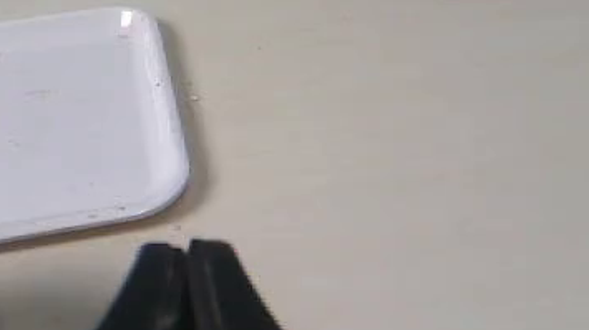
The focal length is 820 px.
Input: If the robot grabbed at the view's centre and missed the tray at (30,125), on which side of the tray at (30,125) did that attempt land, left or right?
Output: right
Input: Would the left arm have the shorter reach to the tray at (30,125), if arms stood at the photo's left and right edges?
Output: yes
